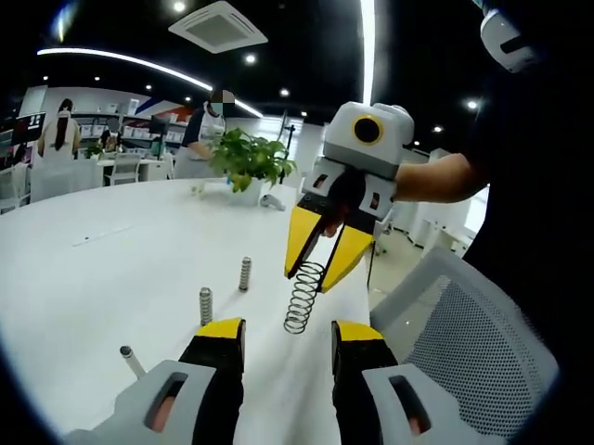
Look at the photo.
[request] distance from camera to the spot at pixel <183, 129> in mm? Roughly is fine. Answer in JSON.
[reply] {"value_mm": 3924}
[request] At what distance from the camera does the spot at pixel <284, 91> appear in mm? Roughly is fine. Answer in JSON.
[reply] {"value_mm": 3582}
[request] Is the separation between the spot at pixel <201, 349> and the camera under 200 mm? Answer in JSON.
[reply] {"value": true}
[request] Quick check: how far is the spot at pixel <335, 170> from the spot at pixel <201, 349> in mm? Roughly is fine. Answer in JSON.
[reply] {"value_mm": 174}
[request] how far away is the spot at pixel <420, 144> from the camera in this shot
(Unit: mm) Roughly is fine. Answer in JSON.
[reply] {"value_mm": 4087}
